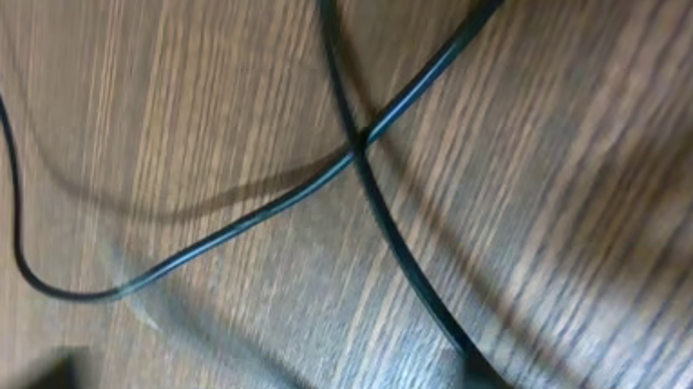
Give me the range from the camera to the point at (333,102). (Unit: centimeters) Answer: Around 13.7 cm.
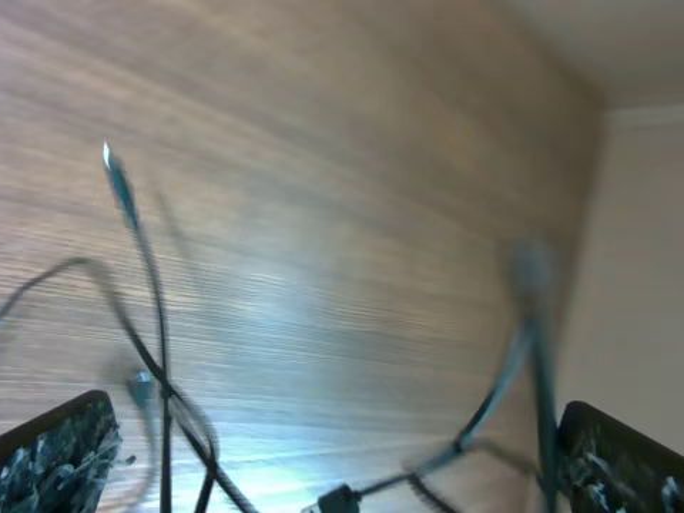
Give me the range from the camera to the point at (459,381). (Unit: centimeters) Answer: Around 57.1 cm.
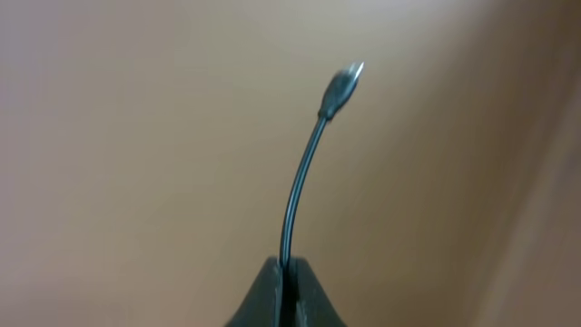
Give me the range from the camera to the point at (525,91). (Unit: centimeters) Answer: Around 34.2 cm.
